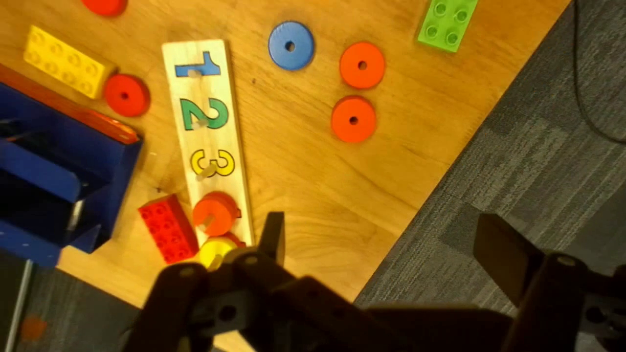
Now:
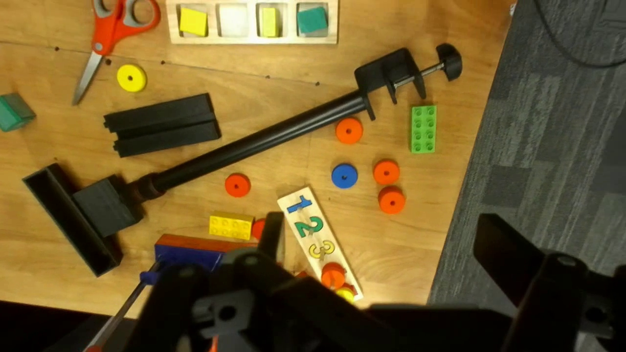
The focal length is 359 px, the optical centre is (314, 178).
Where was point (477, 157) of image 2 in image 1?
[451, 185]
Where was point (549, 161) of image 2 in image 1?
[522, 217]
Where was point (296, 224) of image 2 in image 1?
[183, 102]
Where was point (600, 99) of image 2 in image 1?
[597, 171]
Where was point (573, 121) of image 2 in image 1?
[561, 184]
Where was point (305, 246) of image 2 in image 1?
[187, 149]
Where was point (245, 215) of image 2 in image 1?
[102, 58]
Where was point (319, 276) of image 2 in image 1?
[192, 206]
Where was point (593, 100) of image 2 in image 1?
[590, 169]
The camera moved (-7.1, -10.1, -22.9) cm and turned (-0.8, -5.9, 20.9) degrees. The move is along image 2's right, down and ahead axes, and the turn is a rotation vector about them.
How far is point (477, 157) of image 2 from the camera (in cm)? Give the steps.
Same point in image 1: (451, 185)
Lens distortion: small
Without the rotation = (451, 185) rotated by (0.8, 5.9, -20.9) degrees = (487, 122)
Shift in y = 122 - 157 = -35 px
Pixels from centre = 122 - 178 = -56 px
Depth = (focal length * move down - pixels from centre * move ahead) / shift = (359 * (-10.1) - (-56) * (-22.9)) / (-35) = (-3625.9 - 1282.4) / (-35) = -4908.3 / (-35) = 140.2 cm
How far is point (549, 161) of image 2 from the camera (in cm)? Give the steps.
Same point in image 1: (522, 217)
Lens distortion: small
Without the rotation = (522, 217) rotated by (0.8, 5.9, -20.9) degrees = (573, 126)
Shift in y = 126 - 161 = -35 px
Pixels from centre = 126 - 178 = -52 px
Depth = (focal length * move down - pixels from centre * move ahead) / shift = (359 * (-10.1) - (-52) * (-22.9)) / (-35) = (-3625.9 - 1190.8) / (-35) = -4816.7 / (-35) = 137.6 cm
